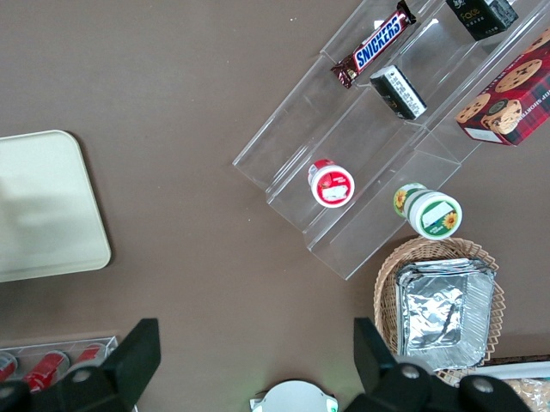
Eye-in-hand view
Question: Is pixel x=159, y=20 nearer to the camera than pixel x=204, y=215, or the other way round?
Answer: Pixel x=159, y=20

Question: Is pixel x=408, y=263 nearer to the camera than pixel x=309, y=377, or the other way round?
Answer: Pixel x=408, y=263

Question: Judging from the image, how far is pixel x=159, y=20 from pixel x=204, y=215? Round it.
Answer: Approx. 32 cm

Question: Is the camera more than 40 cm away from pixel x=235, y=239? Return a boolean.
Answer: True

